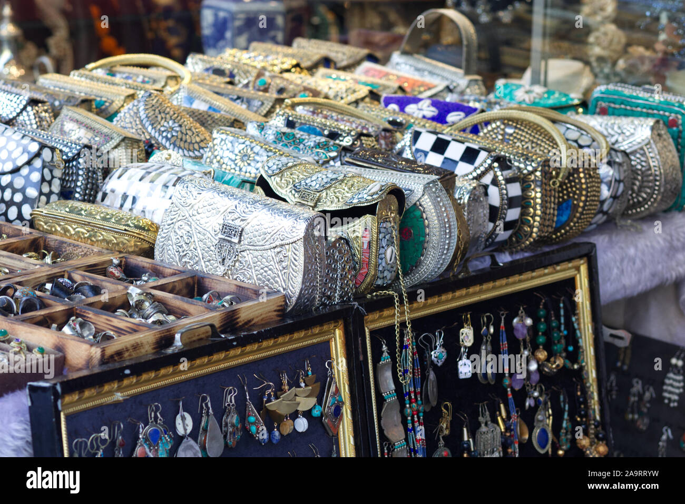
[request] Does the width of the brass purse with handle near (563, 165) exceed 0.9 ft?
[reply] No
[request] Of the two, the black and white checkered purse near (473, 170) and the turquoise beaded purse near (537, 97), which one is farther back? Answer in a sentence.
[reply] I think the turquoise beaded purse.
